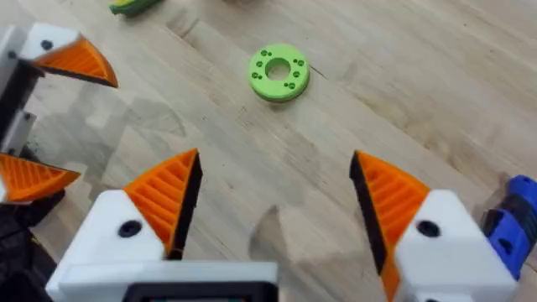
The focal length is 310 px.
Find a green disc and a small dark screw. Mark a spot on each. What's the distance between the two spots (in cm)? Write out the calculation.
Green disc: pixel (277, 91), depth ≈ 43.6 cm
Small dark screw: pixel (47, 45), depth ≈ 30.3 cm
Difference across the image ≈ 23.0 cm
Depth difference = 43.6 − 30.3 = 13.3 cm
Straight-line distance = √(difference across the image² + depth difference²) = √(23.0² + 13.3²) = 26.6 cm
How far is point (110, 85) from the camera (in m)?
0.306
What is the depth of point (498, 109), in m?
0.416
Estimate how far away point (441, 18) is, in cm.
46.2
